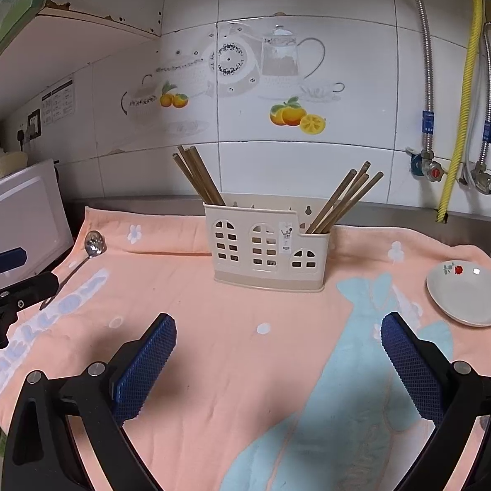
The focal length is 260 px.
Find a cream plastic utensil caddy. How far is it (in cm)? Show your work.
Pixel: (264, 249)
Edge pixels: (208, 239), (327, 246)
Span in the image = √((327 - 208)² + (246 - 239)²) = 119 px
Real span ≈ 18.8 cm
Distance from the camera = focal length × real span / span in the image = 260 × 18.8 / 119 = 41.1 cm
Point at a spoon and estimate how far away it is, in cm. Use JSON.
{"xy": [94, 241], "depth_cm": 50.5}
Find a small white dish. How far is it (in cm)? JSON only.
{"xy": [472, 294], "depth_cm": 36.9}
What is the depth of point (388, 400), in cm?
23.3
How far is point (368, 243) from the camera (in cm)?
47.1
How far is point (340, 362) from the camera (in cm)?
29.2
